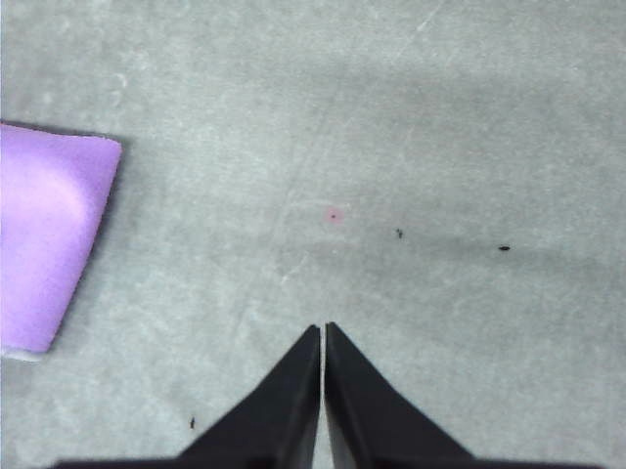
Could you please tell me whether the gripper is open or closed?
Closed, or very nearly so
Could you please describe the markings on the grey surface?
It is mottled grey with faint scratches, a few small dark marks and a small pinkish-red spot.
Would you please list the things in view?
A purple object, a dark gripper and a grey surface with small dark marks
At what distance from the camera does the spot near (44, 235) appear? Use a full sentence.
From the viewpoint of this photo, the spot near (44, 235) is 25.1 cm away.
